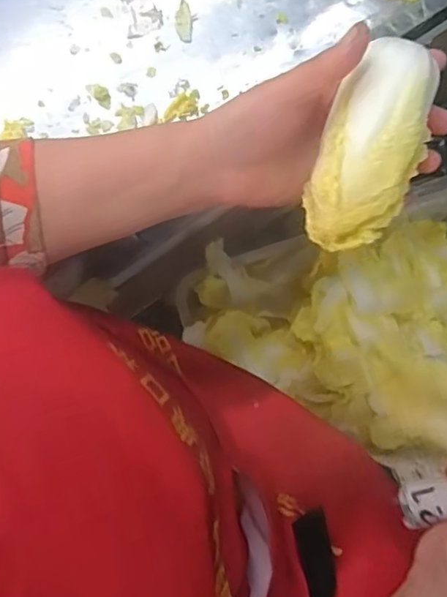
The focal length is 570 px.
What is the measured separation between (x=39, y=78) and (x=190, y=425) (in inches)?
13.36

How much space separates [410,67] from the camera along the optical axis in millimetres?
283

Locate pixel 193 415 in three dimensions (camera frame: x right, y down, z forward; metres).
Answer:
(-0.021, 0.084, 0.429)

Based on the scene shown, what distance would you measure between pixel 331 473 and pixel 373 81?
15.41 inches

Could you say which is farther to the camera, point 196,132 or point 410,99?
point 196,132

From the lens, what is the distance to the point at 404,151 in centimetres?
29.2

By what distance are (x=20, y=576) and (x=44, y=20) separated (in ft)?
1.625

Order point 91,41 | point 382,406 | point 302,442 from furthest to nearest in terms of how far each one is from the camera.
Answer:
point 382,406
point 302,442
point 91,41

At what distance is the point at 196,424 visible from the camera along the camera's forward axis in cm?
42.4

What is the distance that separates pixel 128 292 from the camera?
1.053 metres

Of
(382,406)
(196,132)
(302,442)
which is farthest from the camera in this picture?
(382,406)

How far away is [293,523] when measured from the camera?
507 millimetres

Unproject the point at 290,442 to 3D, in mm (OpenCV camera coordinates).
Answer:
(71, 147, 612)

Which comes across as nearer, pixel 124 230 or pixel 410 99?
pixel 410 99

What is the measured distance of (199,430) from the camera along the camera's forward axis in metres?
0.424

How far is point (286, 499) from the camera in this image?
0.546 metres

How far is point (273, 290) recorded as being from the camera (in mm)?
975

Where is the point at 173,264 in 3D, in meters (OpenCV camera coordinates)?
(-0.093, -0.066, 1.046)

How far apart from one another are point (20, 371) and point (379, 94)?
0.721 ft

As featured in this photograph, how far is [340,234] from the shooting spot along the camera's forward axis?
0.316 metres

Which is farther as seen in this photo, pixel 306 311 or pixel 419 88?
pixel 306 311

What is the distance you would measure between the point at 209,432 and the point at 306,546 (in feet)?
0.450

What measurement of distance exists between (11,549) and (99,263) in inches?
34.49
